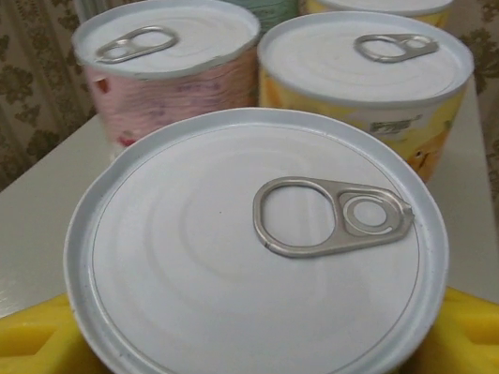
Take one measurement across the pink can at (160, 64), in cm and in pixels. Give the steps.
True span ≈ 6.8 cm
Endpoints: (89, 87), (258, 33)
Span in pixels = √((258 - 89)² + (87 - 33)²) = 177 px
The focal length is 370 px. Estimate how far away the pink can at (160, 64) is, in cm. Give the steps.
Depth = focal length · true span / span in pixels = 370 · 6.8 / 177 = 14.2 cm
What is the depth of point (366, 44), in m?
0.14
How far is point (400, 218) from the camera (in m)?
0.07
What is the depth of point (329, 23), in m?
0.15
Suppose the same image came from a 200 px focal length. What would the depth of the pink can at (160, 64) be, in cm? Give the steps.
Depth = focal length · true span / span in pixels = 200 · 6.8 / 177 = 7.7 cm
